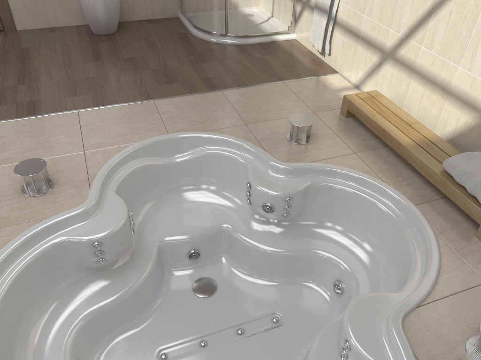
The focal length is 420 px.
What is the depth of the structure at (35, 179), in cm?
209.8
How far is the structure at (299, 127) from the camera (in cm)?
254.3
